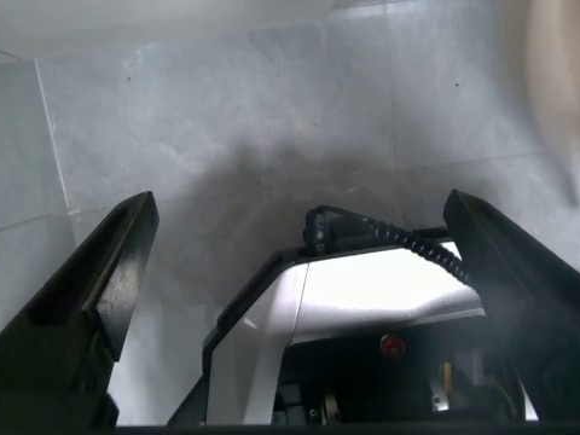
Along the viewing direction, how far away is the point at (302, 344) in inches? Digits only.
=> 18.6
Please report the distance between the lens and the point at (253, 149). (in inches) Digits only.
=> 24.9
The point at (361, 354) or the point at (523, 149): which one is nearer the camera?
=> point at (361, 354)
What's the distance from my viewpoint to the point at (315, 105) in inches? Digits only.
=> 24.7
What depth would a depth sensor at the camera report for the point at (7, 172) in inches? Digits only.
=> 19.1
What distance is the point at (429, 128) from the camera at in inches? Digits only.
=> 25.9
